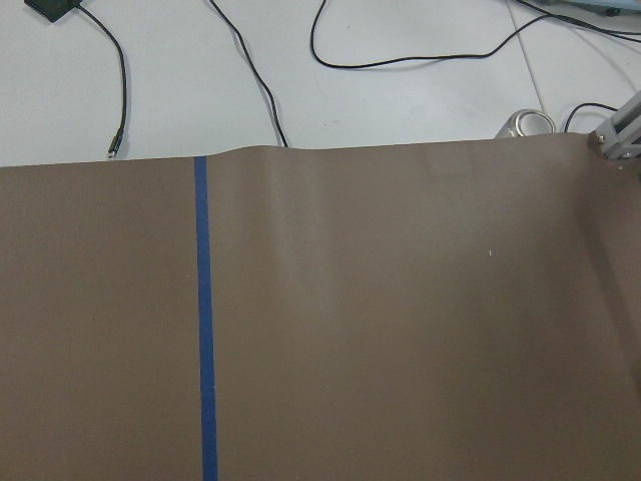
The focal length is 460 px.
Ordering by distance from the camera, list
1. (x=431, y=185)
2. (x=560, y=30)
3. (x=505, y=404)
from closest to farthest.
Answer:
(x=505, y=404), (x=431, y=185), (x=560, y=30)

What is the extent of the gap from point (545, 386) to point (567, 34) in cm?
50.7

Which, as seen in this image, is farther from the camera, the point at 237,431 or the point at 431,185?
the point at 431,185

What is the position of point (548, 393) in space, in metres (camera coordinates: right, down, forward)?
(0.176, 0.117, 0.359)

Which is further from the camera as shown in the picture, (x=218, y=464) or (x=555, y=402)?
(x=555, y=402)

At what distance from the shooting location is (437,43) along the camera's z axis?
611 mm

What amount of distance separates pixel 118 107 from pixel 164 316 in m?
0.30

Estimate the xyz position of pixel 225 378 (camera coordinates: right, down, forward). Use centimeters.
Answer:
(-7.0, 10.1, 34.4)

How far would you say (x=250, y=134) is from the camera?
0.54 meters

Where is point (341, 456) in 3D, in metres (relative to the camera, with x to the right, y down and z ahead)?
(0.015, 0.153, 0.333)

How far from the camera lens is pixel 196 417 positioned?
334mm

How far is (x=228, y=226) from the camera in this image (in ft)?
1.26

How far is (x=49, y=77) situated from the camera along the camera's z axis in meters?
0.55

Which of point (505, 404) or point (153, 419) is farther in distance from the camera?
point (505, 404)

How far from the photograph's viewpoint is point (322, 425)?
1.111 feet

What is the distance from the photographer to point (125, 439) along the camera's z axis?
12.80 inches

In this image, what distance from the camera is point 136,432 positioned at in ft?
1.07

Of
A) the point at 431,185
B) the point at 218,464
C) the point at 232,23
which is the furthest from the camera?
the point at 232,23

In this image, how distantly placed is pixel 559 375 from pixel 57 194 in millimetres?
429

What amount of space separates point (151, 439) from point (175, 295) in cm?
10.4

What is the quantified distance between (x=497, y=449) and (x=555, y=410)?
0.06 meters

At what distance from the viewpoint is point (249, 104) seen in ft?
1.82

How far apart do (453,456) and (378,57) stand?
47.0cm
